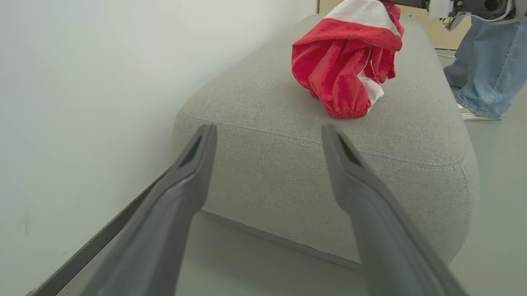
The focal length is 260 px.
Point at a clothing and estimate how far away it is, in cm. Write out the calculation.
Pixel: (343, 53)
Edge pixels: (329, 13), (387, 78)
Size in pixels = sqrt((387 - 329)^2 + (78 - 13)^2) = 87 px
Physical size: about 15.5 cm
Distance from the camera = focal length * physical size / size in pixels = 260 * 15.5 / 87 = 46.3 cm
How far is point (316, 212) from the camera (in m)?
0.463
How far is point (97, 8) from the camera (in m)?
0.547
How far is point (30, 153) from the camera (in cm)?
48.5
